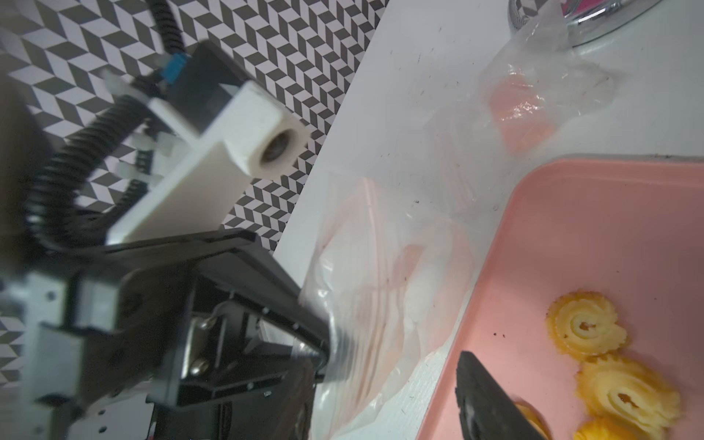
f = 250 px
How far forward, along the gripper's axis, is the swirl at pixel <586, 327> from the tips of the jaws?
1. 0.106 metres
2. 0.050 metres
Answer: 2
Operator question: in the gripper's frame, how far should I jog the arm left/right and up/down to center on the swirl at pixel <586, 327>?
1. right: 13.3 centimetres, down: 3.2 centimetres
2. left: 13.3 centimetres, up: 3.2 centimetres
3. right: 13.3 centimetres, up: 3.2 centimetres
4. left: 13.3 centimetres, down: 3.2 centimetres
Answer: 1
